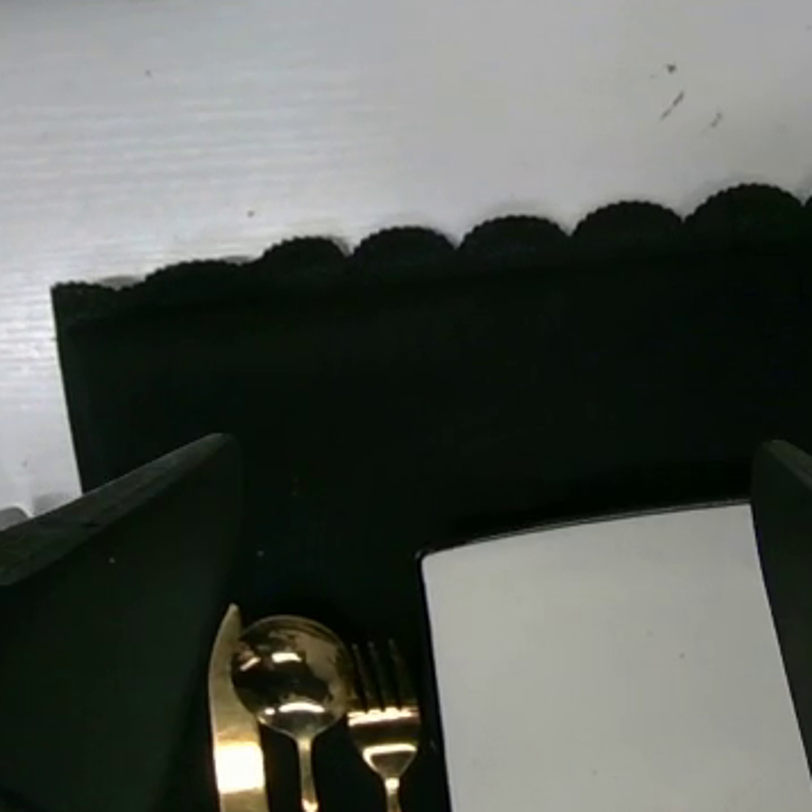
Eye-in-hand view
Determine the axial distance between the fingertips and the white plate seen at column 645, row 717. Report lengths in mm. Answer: Estimated 10 mm.
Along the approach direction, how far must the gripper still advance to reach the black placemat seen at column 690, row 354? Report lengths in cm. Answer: About 9.4 cm, forward only.
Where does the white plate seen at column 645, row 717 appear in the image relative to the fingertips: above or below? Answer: In the image, the white plate seen at column 645, row 717 is below the fingertips.
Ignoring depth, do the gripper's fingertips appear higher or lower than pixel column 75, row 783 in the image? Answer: In the image, the gripper's fingertips appear higher than pixel column 75, row 783.
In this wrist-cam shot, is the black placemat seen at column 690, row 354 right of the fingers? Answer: yes
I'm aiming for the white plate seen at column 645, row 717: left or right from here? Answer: Looks like right.
